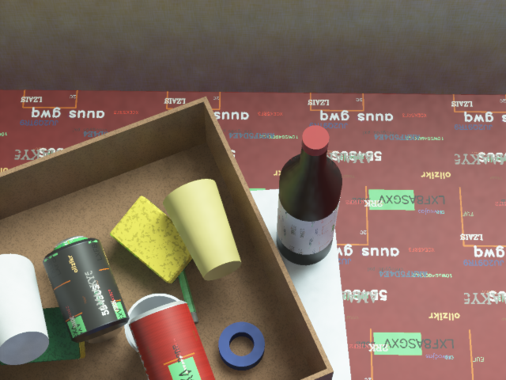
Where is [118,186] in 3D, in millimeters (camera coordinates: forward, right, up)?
(1618, -183, 5)

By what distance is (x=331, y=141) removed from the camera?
65.01 inches

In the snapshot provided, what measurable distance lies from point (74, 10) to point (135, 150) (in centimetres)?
28.2

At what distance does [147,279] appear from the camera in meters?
1.562

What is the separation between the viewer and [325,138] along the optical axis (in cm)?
131.5

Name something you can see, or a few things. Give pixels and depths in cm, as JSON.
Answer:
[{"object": "bottle", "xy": [308, 201], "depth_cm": 139.6}]

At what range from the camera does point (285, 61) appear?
1.864 metres

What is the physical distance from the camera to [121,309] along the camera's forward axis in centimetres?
141.5

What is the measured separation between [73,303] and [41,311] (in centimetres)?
4.2

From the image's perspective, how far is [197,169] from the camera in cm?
162.9

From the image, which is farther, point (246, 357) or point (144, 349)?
point (246, 357)

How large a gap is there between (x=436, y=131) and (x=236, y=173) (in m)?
0.327

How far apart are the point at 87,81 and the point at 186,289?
1.714 ft

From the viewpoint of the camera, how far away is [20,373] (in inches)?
59.42

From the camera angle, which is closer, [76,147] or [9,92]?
[76,147]

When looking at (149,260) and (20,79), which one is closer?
(149,260)

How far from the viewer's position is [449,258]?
1579 mm

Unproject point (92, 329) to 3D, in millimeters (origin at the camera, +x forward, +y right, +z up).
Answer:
(1392, -189, -164)
